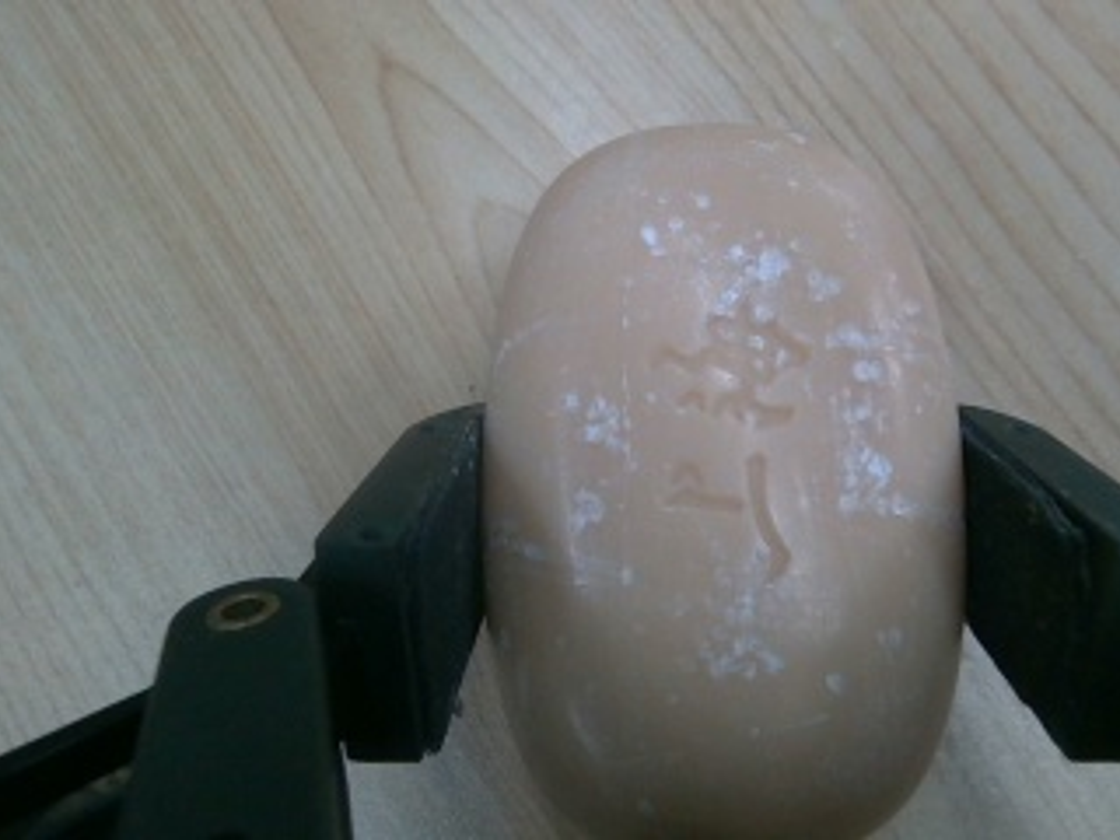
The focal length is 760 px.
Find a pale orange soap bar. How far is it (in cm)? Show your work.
Position in the image: (722, 456)
Edges: (484, 482), (960, 482)
Size in the image = 960 - 484 = 476 px
Physical size: about 4.9 cm
Depth = focal length * physical size / size in the image = 760 * 4.9 / 476 = 7.8 cm
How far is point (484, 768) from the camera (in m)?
0.102
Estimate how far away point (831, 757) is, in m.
0.069
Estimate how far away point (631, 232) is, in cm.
7.9
